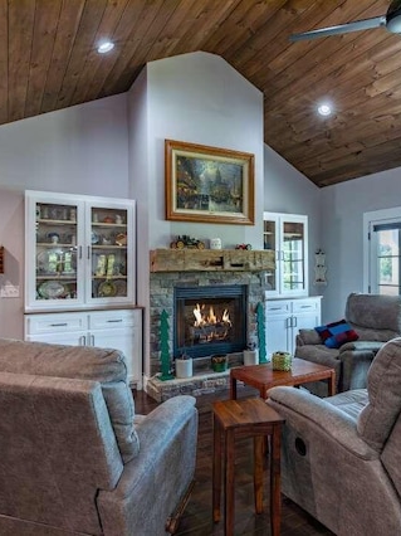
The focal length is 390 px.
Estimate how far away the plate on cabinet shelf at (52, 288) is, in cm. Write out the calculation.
Opposite edges: (37, 293), (68, 291)
Real size ≈ 34.0 cm
Apparent size = √((68 - 37)² + (293 - 291)²) = 31 px
Depth = focal length · real size / apparent size = 390 · 34.0 / 31 = 427.7 cm
